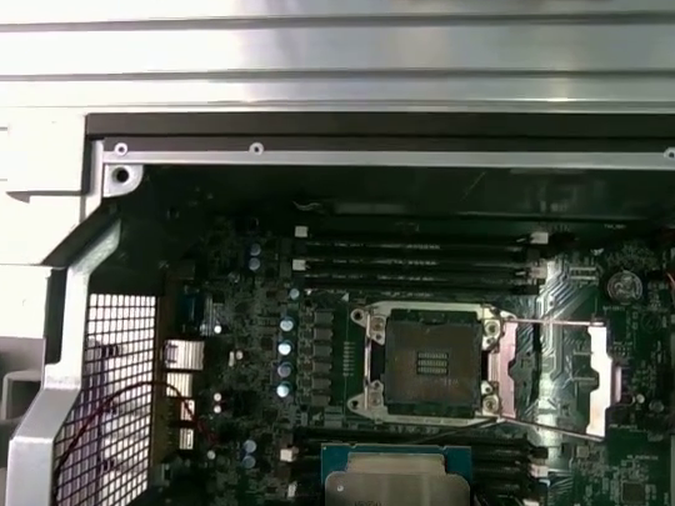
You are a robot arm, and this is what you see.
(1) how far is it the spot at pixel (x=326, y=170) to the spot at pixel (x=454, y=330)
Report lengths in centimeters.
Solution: 16.1 cm.
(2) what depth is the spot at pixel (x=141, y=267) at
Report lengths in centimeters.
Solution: 23.3 cm.
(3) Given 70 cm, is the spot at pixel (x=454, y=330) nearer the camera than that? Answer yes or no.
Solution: Yes.
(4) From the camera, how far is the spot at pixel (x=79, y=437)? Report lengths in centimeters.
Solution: 19.9 cm.
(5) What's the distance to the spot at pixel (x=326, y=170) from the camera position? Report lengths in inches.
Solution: 7.3 in.
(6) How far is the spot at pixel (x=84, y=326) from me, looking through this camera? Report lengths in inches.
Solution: 7.4 in.
